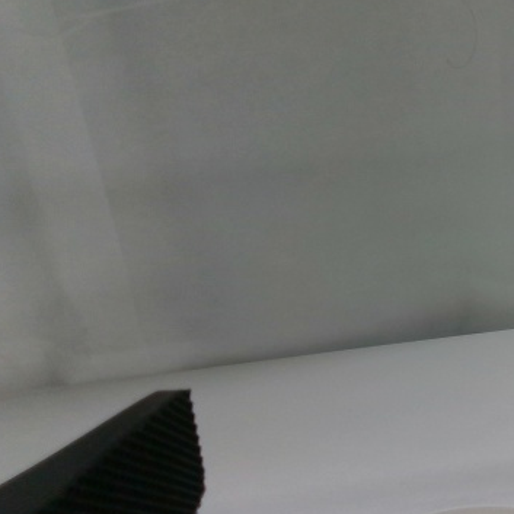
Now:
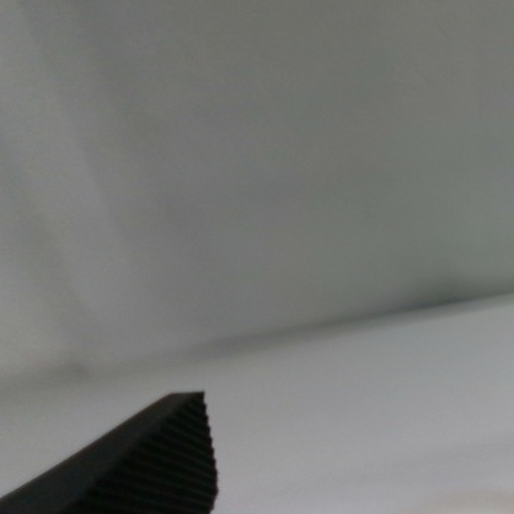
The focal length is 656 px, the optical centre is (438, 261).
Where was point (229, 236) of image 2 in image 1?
[233, 235]
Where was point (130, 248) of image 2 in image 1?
[127, 241]
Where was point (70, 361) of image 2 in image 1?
[50, 371]
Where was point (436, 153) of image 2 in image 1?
[459, 156]
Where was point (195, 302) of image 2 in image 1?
[191, 310]
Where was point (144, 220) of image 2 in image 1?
[145, 210]
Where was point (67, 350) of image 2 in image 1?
[49, 357]
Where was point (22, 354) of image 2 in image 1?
[0, 358]
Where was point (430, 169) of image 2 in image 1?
[452, 174]
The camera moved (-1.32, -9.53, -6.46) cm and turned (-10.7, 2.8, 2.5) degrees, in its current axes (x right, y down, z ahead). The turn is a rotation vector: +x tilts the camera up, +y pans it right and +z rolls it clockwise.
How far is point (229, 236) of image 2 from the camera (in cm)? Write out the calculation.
Match in image 1: (233, 235)
Lens distortion: small
Corrected for the turn = (233, 235) rotated by (10.7, -2.8, -2.5) degrees = (188, 119)
Disparity in y = 119 − 236 = -117 px
Pixels from centre = 119 − 261 = -142 px
Depth = (focal length × move down − pixels from centre × move ahead) ÷ disparity = (656 × (-9.53) − (-142) × (-6.46)) ÷ (-117) = (-6251.68 − 917.32) ÷ (-117) = -7169 ÷ (-117) = 61.3 cm
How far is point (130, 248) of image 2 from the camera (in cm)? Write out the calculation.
Match in image 1: (127, 241)
Lens distortion: small
Corrected for the turn = (127, 241) rotated by (10.7, -2.8, -2.5) degrees = (76, 129)
Disparity in y = 129 − 248 = -119 px
Pixels from centre = 129 − 261 = -132 px
Depth = (focal length × move down − pixels from centre × move ahead) ÷ disparity = (656 × (-9.53) − (-132) × (-6.46)) ÷ (-119) = (-6251.68 − 852.72) ÷ (-119) = -7104.4 ÷ (-119) = 59.7 cm
